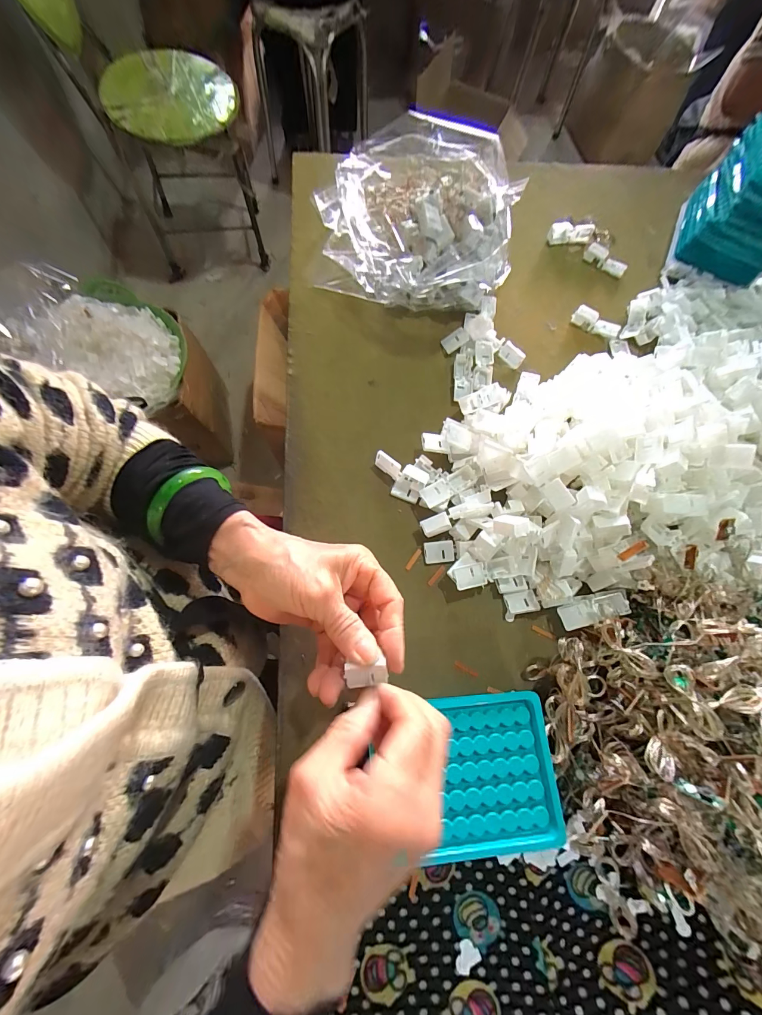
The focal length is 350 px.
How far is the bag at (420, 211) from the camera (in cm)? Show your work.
Edge pixels: (313, 195), (521, 195)
Physical size ≈ 23.2 cm
Apparent size = 521 − 313 = 208 px
Distance from the camera = focal length × physical size / apparent size = 350 × 23.2 / 208 = 39.0 cm
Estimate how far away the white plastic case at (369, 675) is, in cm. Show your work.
Edge pixels: (343, 678), (387, 669)
Physical size ≈ 2.9 cm
Apparent size = √((387 − 343)² + (678 − 669)²) = 45 px
Distance from the camera = focal length × physical size / apparent size = 350 × 2.9 / 45 = 22.6 cm
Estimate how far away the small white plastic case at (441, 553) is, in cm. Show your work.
Edge pixels: (423, 552), (455, 552)
Physical size ≈ 3.0 cm
Apparent size = 455 − 423 = 32 px
Distance from the camera = focal length × physical size / apparent size = 350 × 3.0 / 32 = 32.8 cm
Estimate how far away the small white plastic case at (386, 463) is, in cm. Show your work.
Edge pixels: (375, 456), (400, 475)
Physical size ≈ 3.1 cm
Apparent size = √((400 − 375)² + (475 − 456)²) = 31 px
Distance from the camera = focal length × physical size / apparent size = 350 × 3.1 / 31 = 35.0 cm
